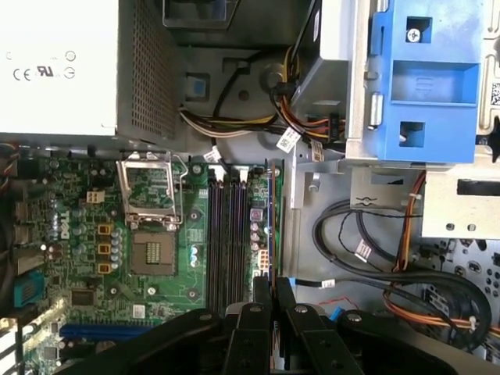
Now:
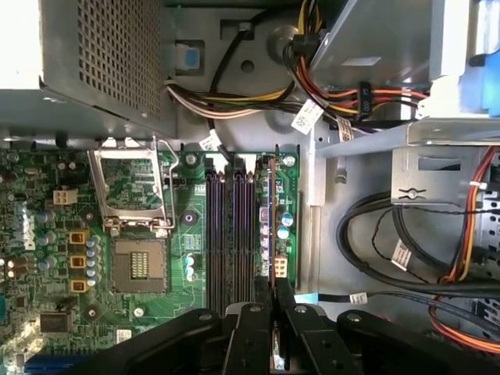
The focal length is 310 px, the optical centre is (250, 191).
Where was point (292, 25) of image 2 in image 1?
[280, 63]
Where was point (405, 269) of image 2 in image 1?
[365, 260]
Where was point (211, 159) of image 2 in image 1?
[213, 170]
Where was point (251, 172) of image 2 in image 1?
[244, 180]
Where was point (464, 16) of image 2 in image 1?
[361, 104]
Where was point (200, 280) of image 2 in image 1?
[201, 266]
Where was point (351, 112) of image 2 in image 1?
[323, 136]
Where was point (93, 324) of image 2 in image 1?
[114, 300]
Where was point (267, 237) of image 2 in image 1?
[256, 232]
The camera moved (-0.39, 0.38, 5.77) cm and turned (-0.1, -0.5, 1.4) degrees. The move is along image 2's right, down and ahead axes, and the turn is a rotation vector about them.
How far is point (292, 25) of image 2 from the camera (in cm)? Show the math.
Match in image 1: (280, 63)
Lens distortion: small
Corrected for the turn = (280, 63) rotated by (0.1, 0.5, -1.4) degrees = (280, 62)
Disparity in y = 62 - 25 = 37 px
Pixels from centre = 62 - 191 = -129 px
Depth = (focal length × move down - pixels from centre × move ahead) / disparity = (310 × 0.38 - (-129) × 5.77) / 37 = (117.8 - (-744.33)) / 37 = 862.13 / 37 = 23.3 cm
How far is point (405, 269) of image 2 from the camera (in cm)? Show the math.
Match in image 1: (365, 260)
Lens distortion: small
Corrected for the turn = (365, 260) rotated by (0.1, 0.5, -1.4) degrees = (370, 257)
Disparity in x = 370 - 405 = -35 px
Pixels from centre = 370 - 250 = 120 px
Depth = (focal length × move right - pixels from centre × move ahead) / disparity = (310 × (-0.39) - 120 × 5.77) / (-35) = (-120.9 - 692.4) / (-35) = -813.3 / (-35) = 23.2 cm
